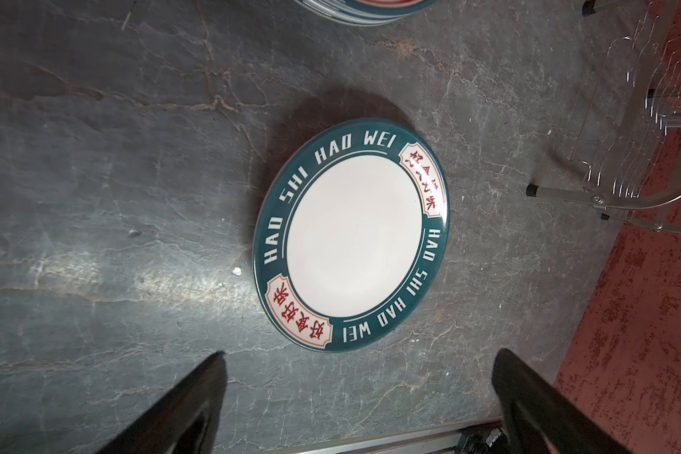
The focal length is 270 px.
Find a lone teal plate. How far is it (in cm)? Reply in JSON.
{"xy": [352, 236], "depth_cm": 23.6}
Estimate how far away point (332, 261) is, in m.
0.229
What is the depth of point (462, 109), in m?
0.281
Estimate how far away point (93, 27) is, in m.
0.135
